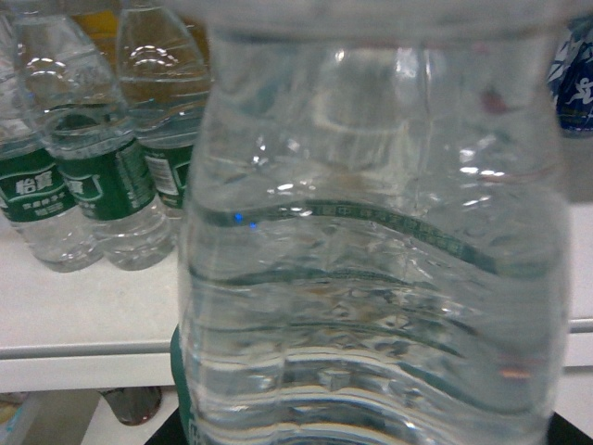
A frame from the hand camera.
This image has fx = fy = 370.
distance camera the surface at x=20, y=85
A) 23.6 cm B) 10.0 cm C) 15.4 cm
A)
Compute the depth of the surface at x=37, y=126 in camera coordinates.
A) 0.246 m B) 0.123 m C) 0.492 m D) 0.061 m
A)
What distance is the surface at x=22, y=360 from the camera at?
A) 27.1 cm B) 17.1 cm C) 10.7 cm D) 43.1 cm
A)
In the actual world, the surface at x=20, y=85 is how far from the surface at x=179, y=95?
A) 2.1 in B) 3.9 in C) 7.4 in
B)
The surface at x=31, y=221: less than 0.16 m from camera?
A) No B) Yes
A)
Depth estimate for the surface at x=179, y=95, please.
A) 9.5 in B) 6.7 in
A)
